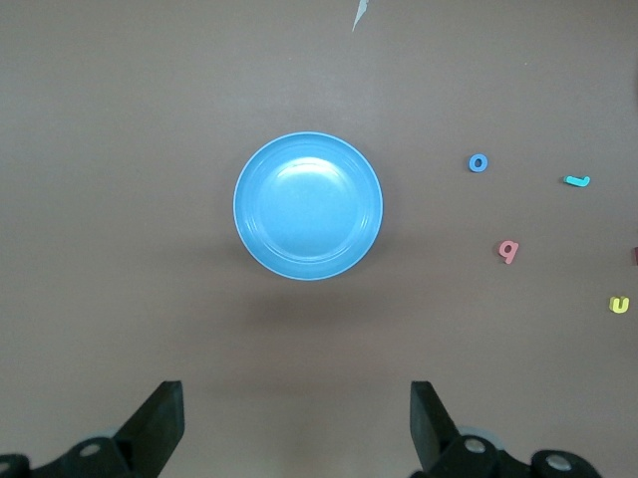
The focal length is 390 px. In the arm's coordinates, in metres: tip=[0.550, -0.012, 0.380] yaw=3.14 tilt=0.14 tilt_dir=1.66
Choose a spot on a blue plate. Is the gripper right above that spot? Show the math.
Blue plate: at (309, 201)
Where the gripper would land: (310, 226)
Error right in the image ≈ -0.001 m
Error up in the image ≈ 0.034 m
Image right, in the arm's axes = (cos(yaw), sin(yaw)) = (cos(3.14), sin(3.14)) = (-1.000, 0.002)
Image up, in the arm's axes = (-sin(yaw), cos(yaw)) = (-0.002, -1.000)
Move = error right × image right + error up × image up = -0.001 × (-1.000, 0.002) + 0.034 × (-0.002, -1.000) = (0.001, -0.034) m
Target = tip + move = (0.550, -0.012) + (0.001, -0.034) = (0.551, -0.046) m
Distance to move = √(0.001² + (-0.034)²) = 0.034 m
Lined up (within 0.02 m)? 0.034 ≥ 0.02, so no
